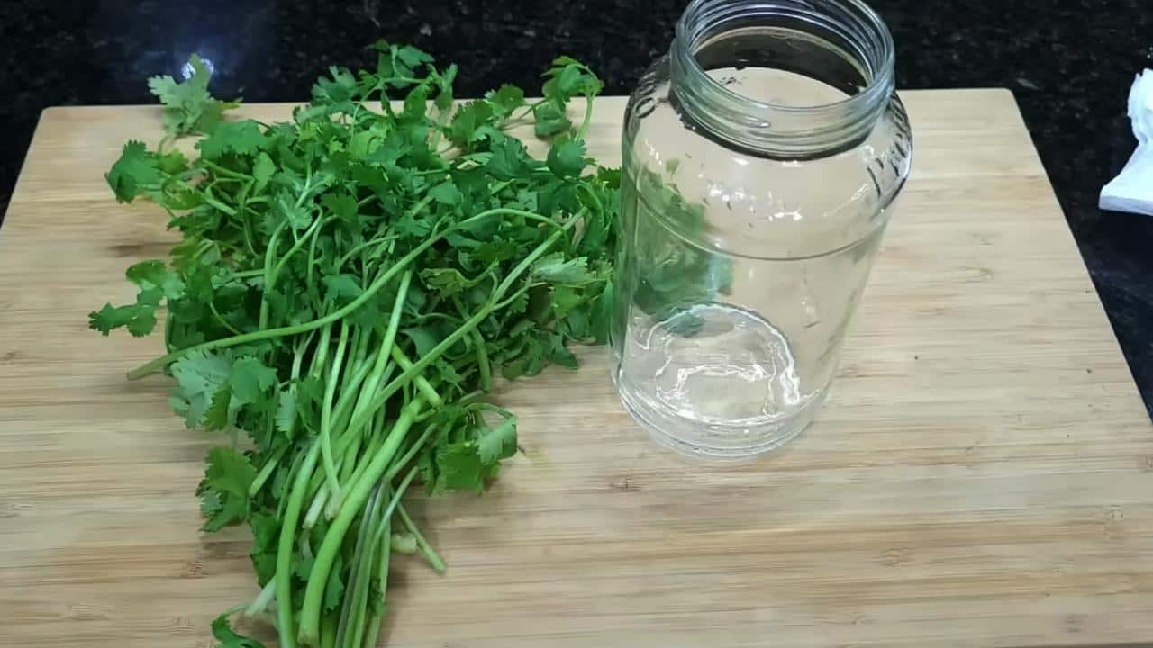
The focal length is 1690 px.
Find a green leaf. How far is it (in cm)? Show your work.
Location: (189, 101)
Edges: (165, 75), (213, 126)
Apparent size = sqrt((213 - 165)**2 + (126 - 75)**2) = 70 px
Actual size ~ 3.1 cm
Depth = focal length * actual size / apparent size = 1690 * 3.1 / 70 = 74.8 cm
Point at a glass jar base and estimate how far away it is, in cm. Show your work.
Location: (720, 434)
Edges: (625, 409), (800, 431)
Apparent size = sqrt((800 - 625)**2 + (431 - 409)**2) = 176 px
Actual size ~ 7.0 cm
Depth = focal length * actual size / apparent size = 1690 * 7.0 / 176 = 67.2 cm
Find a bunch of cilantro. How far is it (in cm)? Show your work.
Location: (362, 309)
Edges: (233, 646), (454, 69)
Apparent size = sqrt((454 - 233)**2 + (646 - 69)**2) = 618 px
Actual size ~ 24.3 cm
Depth = focal length * actual size / apparent size = 1690 * 24.3 / 618 = 66.5 cm
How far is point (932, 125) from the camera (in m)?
0.781
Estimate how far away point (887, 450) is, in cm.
66.9
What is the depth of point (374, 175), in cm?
66.4
